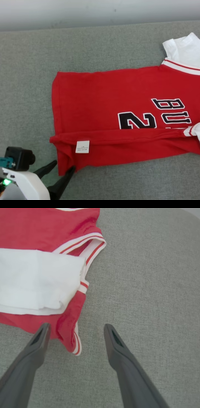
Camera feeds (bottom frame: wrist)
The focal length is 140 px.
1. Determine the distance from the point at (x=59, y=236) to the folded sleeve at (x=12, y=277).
10.0 centimetres
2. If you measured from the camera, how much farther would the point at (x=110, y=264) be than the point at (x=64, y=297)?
9.0 centimetres
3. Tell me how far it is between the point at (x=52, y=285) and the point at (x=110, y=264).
11.1 centimetres
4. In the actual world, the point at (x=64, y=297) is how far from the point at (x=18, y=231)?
14.1 centimetres
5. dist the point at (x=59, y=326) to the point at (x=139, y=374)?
7.4 centimetres
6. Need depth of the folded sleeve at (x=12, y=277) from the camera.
11.1 centimetres
